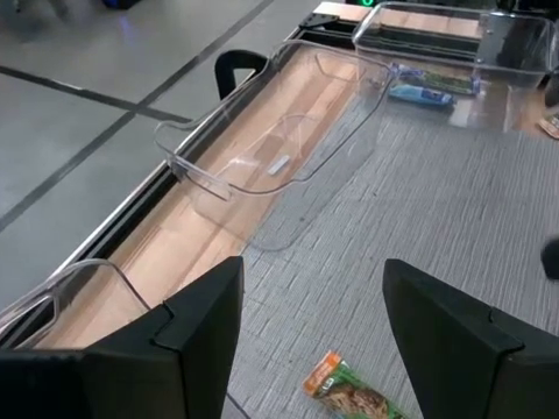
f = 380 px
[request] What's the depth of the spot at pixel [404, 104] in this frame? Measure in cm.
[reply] 57.6
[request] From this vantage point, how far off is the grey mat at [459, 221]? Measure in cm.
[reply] 42.1
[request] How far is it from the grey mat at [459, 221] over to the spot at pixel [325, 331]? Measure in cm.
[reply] 20.2
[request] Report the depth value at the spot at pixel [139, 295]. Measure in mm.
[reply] 396
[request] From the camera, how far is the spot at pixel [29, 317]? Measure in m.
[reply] 0.375
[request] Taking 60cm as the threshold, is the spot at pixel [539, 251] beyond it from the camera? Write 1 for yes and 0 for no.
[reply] 0
